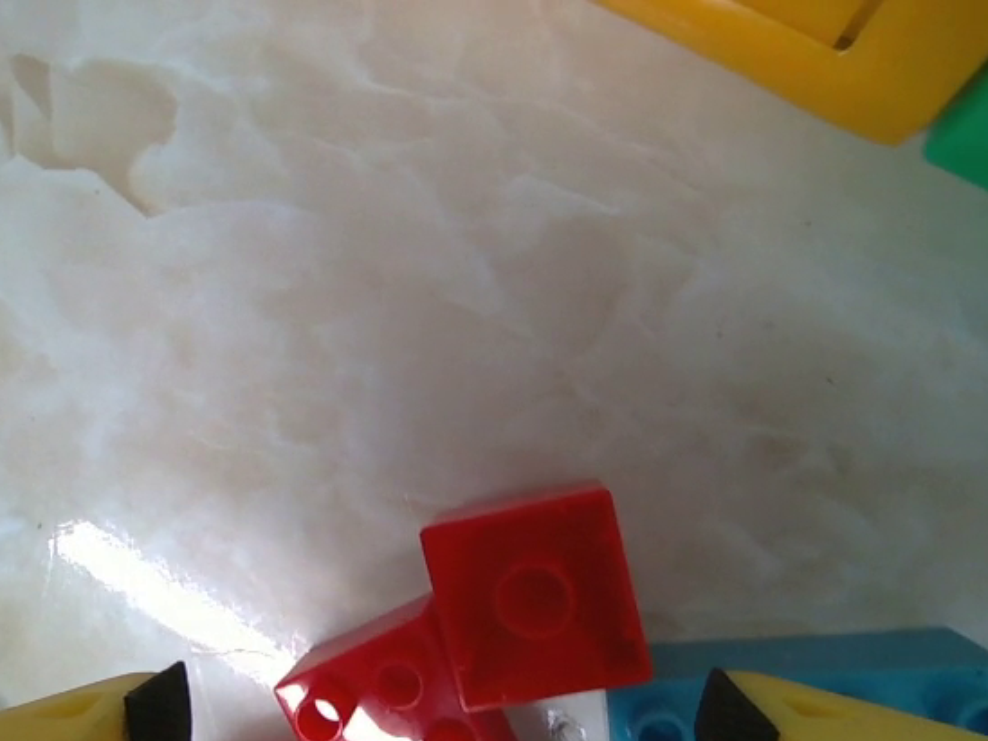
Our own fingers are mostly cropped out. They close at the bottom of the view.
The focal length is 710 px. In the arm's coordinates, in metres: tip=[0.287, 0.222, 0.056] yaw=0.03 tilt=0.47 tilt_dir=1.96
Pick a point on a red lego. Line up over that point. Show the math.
Red lego: pixel (538, 613)
Where the gripper would land: (466, 650)
Offset right in the image ≈ 0.012 m
Offset up in the image ≈ 0.007 m
Image right, in the arm's axes = (cos(yaw), sin(yaw)) = (cos(0.03), sin(0.03)) = (1.000, 0.030)
Image up, in the arm's axes = (-sin(yaw), cos(yaw)) = (-0.030, 1.000)
Move = offset right × image right + offset up × image up = 0.012 × (1.000, 0.030) + 0.007 × (-0.030, 1.000) = (0.012, 0.007) m
Target = tip + move = (0.287, 0.222) + (0.012, 0.007) = (0.299, 0.229) m
Distance to move = √(0.012² + 0.007²) = 0.014 m
Lined up to begin with (within 0.02 m)? 0.014 < 0.02, so yes
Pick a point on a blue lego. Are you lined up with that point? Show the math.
Blue lego: pixel (934, 675)
Where the gripper would land: (466, 650)
Offset right in the image ≈ 0.074 m
Offset up in the image ≈ -0.002 m
Image right, in the arm's axes = (cos(yaw), sin(yaw)) = (cos(0.03), sin(0.03)) = (1.000, 0.030)
Image up, in the arm's axes = (-sin(yaw), cos(yaw)) = (-0.030, 1.000)
Move = offset right × image right + offset up × image up = 0.074 × (1.000, 0.030) + (-0.002) × (-0.030, 1.000) = (0.074, 0.000) m
Target = tip + move = (0.287, 0.222) + (0.074, 0.000) = (0.361, 0.222) m
Distance to move = √(0.074² + 0.000²) = 0.074 m
Lined up (within 0.02 m)? 0.074 ≥ 0.02, so no
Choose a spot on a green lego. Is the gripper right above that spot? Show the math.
Green lego: pixel (970, 139)
Where the gripper would land: (466, 650)
Offset right in the image ≈ 0.070 m
Offset up in the image ≈ 0.076 m
Image right, in the arm's axes = (cos(yaw), sin(yaw)) = (cos(0.03), sin(0.03)) = (1.000, 0.030)
Image up, in the arm's axes = (-sin(yaw), cos(yaw)) = (-0.030, 1.000)
Move = offset right × image right + offset up × image up = 0.070 × (1.000, 0.030) + 0.076 × (-0.030, 1.000) = (0.068, 0.078) m
Target = tip + move = (0.287, 0.222) + (0.068, 0.078) = (0.355, 0.300) m
Distance to move = √(0.068² + 0.078²) = 0.103 m
Lined up (within 0.02 m)? 0.103 ≥ 0.02, so no
